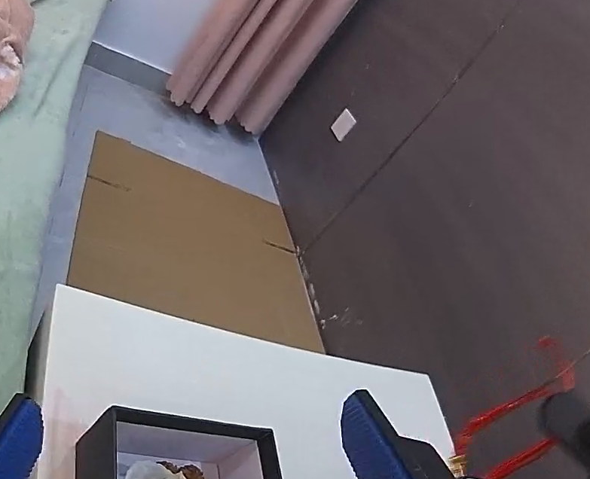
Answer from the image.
the surface at x=324, y=242 range from camera:
55.0 in
range to the dark wall panel @ x=527, y=186:
35.8 in
the small white table @ x=226, y=344 z-depth:
14.7 in
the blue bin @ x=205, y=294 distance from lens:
can't see any blue bin
closer to camera (the surface at x=328, y=181 vs the surface at x=99, y=337):
the surface at x=99, y=337
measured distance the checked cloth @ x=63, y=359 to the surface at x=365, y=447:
no checked cloth visible
